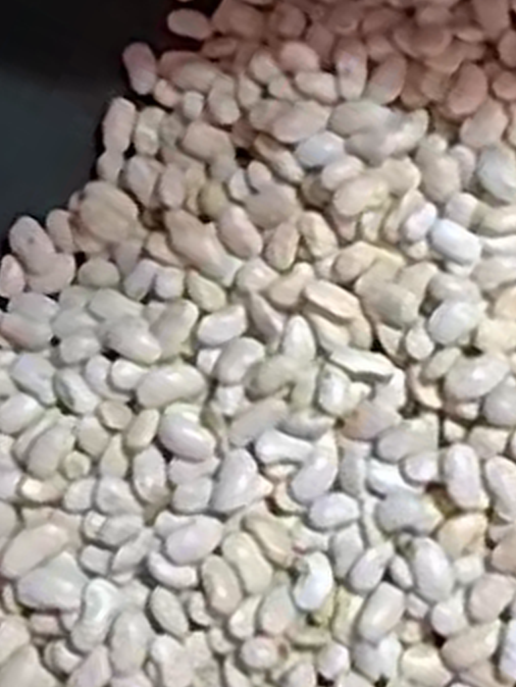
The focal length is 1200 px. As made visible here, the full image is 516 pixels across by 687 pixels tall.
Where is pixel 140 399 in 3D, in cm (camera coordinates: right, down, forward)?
(-4.2, 1.9, 42.5)

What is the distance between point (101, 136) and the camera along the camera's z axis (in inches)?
17.66

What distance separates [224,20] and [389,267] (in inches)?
4.52

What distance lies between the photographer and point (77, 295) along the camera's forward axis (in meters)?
0.440

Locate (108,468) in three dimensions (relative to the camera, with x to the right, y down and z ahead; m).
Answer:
(-0.052, 0.043, 0.420)

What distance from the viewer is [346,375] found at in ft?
1.397

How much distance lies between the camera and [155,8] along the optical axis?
1.500ft

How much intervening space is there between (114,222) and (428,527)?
156 millimetres

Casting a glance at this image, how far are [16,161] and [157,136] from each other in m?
0.054

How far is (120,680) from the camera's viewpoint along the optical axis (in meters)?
0.405

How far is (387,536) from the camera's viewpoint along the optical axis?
42.5cm

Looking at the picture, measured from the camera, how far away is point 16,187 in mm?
447

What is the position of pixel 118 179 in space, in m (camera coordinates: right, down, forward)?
(-0.052, -0.061, 0.444)

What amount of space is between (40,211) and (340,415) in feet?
0.442

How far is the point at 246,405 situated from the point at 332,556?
0.060 meters

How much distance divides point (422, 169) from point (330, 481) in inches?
4.59

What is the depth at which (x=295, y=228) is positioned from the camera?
0.430 m

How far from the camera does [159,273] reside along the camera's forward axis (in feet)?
1.424
